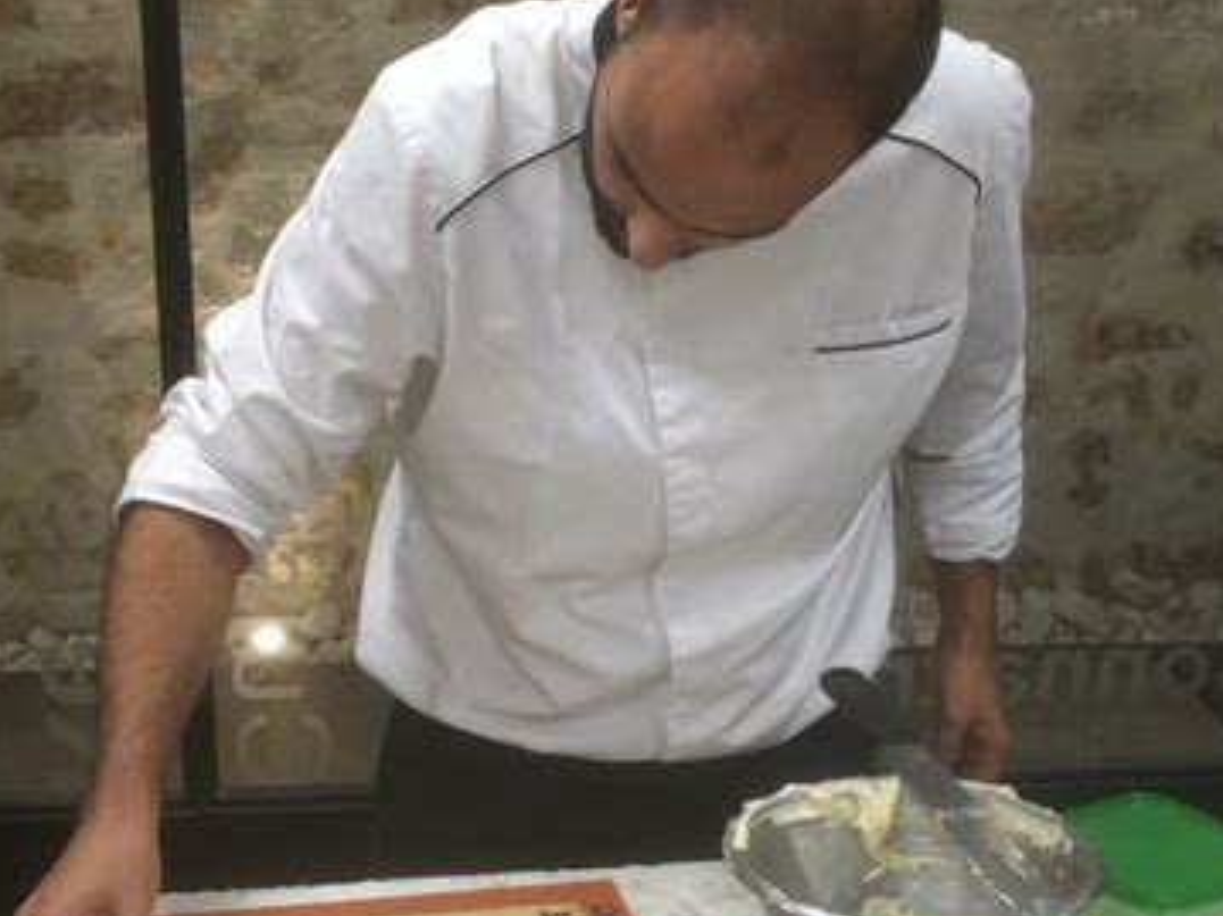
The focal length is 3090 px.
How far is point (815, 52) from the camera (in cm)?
202.0
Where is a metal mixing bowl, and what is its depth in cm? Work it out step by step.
Pixel: (907, 880)
Edge pixels: (727, 829), (1078, 910)
Size in pixels = sqrt((1078 - 727)^2 + (910 - 829)^2) = 360 px
Physical size: about 24.6 cm
Distance from the camera = focal length * physical size / size in pixels = 3090 * 24.6 / 360 = 211.2 cm
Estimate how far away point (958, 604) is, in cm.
276.4
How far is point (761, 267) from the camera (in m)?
2.373
